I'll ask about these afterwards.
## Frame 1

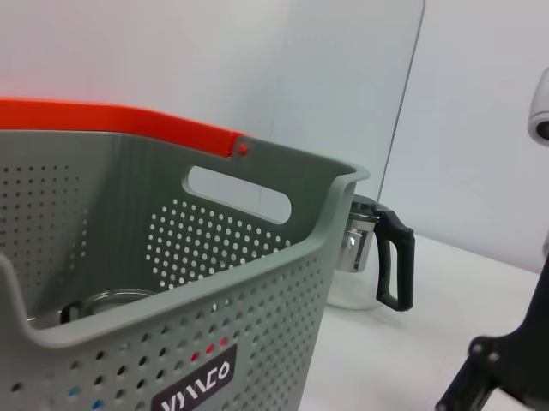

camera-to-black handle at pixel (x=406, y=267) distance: 56.3 centimeters
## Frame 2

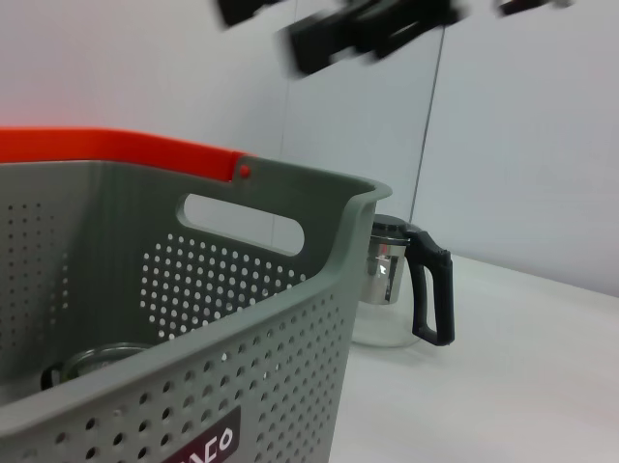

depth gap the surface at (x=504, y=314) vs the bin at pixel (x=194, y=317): 27.3 centimeters
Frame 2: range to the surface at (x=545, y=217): 90.7 centimeters
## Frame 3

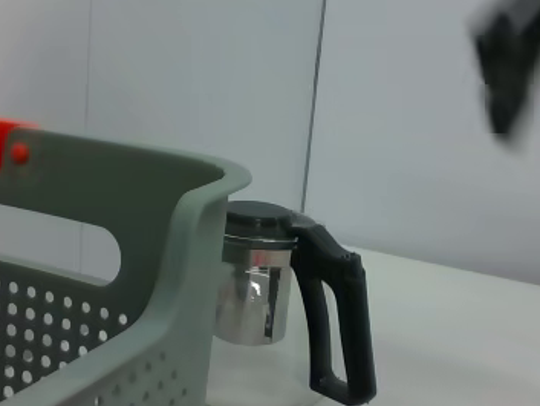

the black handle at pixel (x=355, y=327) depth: 55.6 centimeters
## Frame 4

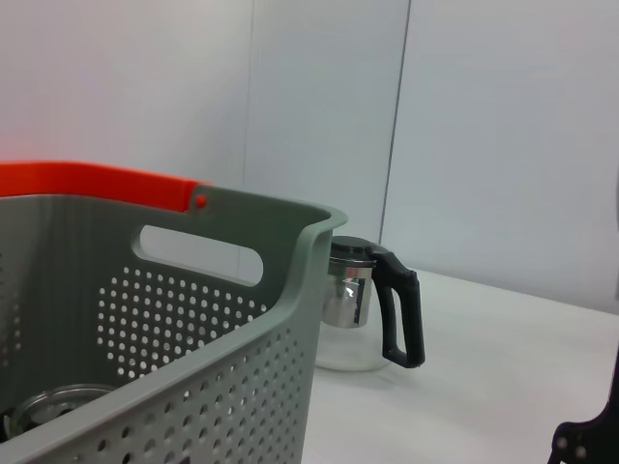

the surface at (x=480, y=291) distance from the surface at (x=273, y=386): 66.6 centimeters
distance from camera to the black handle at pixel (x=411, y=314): 54.2 centimeters
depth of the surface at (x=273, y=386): 29.2 centimeters
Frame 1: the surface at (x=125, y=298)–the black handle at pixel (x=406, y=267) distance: 29.1 centimeters
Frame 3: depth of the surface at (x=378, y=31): 95.6 centimeters
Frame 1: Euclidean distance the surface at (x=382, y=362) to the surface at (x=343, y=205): 24.4 centimeters
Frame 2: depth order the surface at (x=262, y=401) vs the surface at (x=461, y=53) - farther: the surface at (x=461, y=53)
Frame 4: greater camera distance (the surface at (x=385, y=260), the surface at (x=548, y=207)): the surface at (x=548, y=207)
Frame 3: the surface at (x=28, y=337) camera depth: 41.7 centimeters
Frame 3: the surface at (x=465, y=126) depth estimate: 94.6 centimeters
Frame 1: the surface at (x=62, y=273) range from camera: 46.6 centimeters
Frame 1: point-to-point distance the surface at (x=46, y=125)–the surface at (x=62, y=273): 13.4 centimeters
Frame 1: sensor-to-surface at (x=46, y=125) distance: 41.6 centimeters
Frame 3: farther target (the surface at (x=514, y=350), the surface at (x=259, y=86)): the surface at (x=259, y=86)
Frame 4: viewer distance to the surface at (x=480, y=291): 89.5 centimeters
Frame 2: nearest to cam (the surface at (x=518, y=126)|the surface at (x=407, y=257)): the surface at (x=407, y=257)
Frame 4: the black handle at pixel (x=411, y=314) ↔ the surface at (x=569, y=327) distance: 34.1 centimeters
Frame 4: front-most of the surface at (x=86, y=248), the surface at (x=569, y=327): the surface at (x=86, y=248)
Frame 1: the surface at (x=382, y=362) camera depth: 50.7 centimeters
